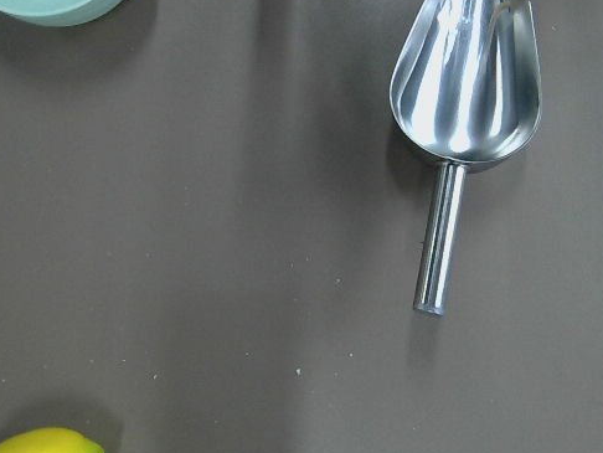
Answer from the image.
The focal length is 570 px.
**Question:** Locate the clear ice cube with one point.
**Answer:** I'd need a view that shows the clear ice cube, and this one doesn't.

